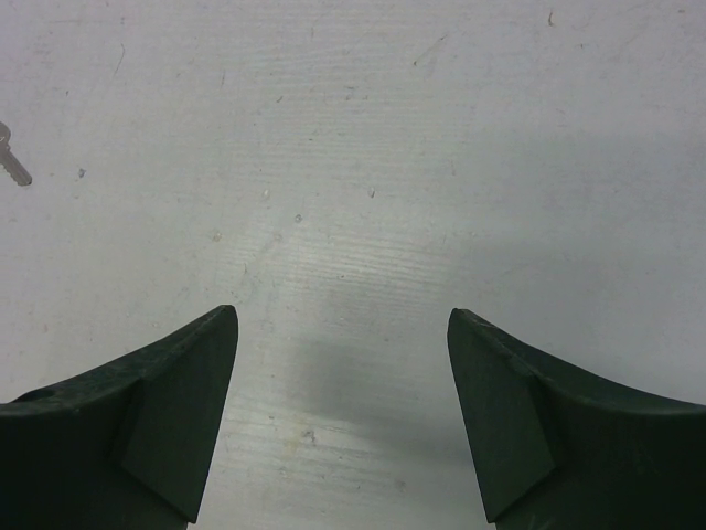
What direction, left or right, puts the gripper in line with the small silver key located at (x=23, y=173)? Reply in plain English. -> Relative to the gripper, the small silver key located at (x=23, y=173) is on the left.
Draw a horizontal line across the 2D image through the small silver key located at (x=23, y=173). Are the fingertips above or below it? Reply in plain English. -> In the 2D image, the fingertips are below the small silver key located at (x=23, y=173).
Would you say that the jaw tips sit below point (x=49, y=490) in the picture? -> No.
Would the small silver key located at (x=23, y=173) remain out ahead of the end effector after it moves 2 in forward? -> Yes.
